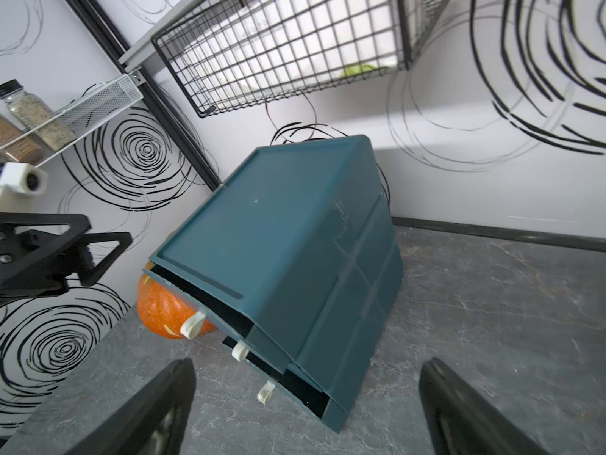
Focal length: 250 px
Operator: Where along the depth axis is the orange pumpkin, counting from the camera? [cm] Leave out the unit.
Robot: 41.4
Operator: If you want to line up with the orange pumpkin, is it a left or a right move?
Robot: left
